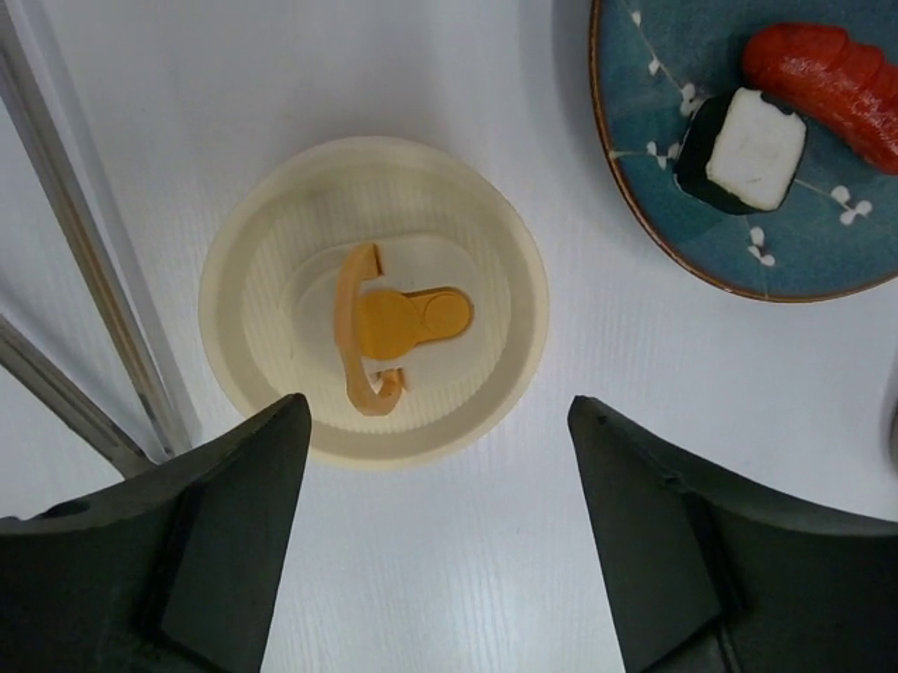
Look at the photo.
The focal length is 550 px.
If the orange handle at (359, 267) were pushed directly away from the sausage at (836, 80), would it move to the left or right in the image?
left

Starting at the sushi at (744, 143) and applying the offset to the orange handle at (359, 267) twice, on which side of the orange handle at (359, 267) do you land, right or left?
left

